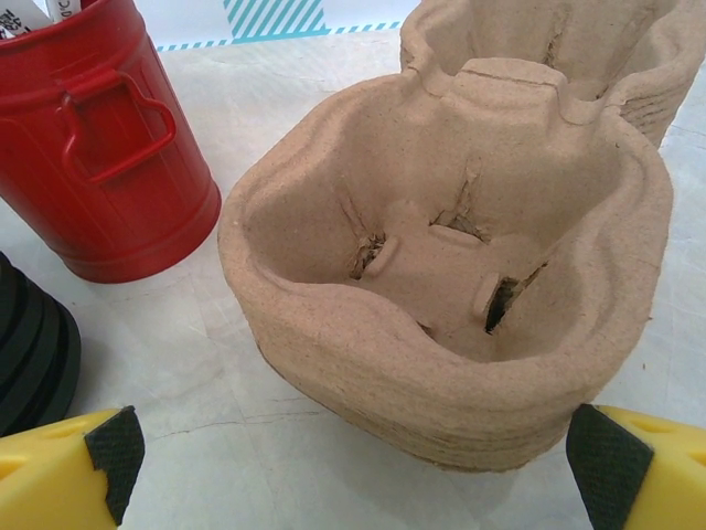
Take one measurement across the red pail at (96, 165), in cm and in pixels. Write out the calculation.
Real size ≈ 11.5 cm
Endpoints: (37, 30), (146, 276)
Apparent size = √((146 − 37)² + (276 − 30)²) = 269 px
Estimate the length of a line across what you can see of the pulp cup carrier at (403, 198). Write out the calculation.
Real size ≈ 10.3 cm
Endpoints: (251, 168), (663, 251)
Apparent size = √((663 − 251)² + (251 − 168)²) = 420 px
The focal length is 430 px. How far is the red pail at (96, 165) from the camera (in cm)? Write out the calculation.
Depth = focal length × real size / apparent size = 430 × 11.5 / 269 = 18.4 cm
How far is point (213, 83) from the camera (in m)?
0.337
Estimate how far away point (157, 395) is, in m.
0.179
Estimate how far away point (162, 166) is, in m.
0.188
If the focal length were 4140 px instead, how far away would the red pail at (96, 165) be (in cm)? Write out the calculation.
Depth = focal length × real size / apparent size = 4140 × 11.5 / 269 = 177.0 cm
